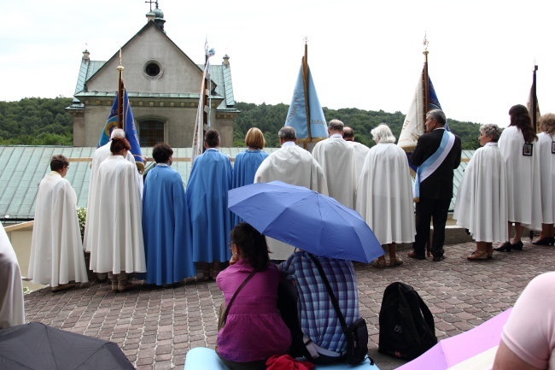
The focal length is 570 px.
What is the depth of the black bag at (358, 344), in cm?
408.6
